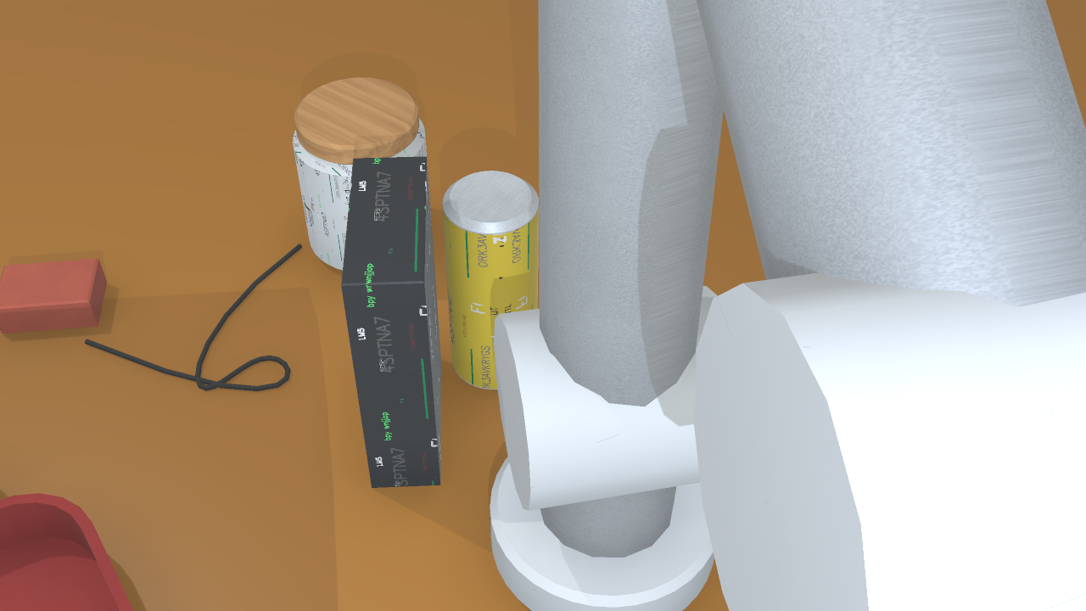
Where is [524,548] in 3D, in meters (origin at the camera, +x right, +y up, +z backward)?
(-0.009, -0.124, -0.583)

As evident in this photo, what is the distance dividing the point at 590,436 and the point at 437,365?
0.600 ft

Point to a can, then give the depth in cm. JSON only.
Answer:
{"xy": [488, 264], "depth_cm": 62.7}

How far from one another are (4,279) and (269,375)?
18.6cm

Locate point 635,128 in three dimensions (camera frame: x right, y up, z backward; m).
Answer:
(0.033, 0.063, -0.410)

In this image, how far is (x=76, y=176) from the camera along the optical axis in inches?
33.40

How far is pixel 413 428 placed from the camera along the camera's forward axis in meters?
0.616

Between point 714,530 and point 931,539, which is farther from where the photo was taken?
point 714,530

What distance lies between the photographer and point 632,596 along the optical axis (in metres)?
0.565

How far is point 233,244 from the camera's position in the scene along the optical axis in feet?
2.615

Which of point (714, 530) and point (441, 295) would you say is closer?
point (714, 530)

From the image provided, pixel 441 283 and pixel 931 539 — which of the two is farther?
pixel 441 283

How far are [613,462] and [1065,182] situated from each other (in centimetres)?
31.2

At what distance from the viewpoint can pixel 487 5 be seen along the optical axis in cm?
103.2

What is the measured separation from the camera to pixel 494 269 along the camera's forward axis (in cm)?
63.0

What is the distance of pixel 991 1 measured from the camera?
0.732 feet

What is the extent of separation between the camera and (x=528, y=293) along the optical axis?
65.7cm

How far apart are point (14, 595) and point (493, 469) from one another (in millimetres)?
260
